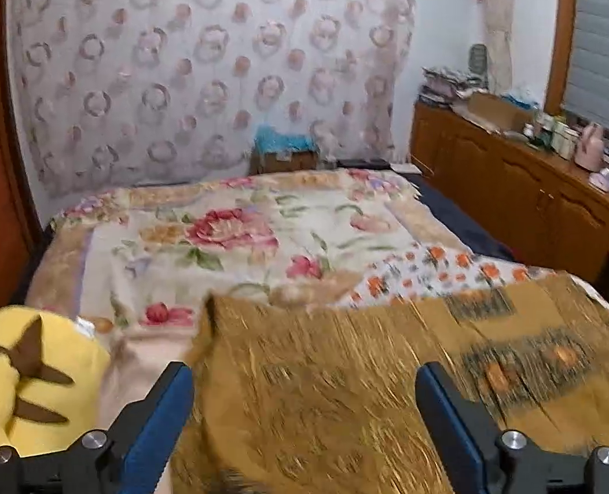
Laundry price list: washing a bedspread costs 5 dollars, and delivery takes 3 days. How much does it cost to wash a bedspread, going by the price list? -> 5 dollars
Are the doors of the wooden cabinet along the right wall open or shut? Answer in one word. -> Shut
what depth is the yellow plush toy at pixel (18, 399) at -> 294 millimeters
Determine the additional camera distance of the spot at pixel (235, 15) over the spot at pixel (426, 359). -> 1225 millimeters
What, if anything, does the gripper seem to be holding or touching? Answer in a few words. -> Apparently a golden-brown patterned cloth
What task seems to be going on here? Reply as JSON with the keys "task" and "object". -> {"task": "handling or spreading a cloth on a bed", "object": "golden-brown patterned cloth"}
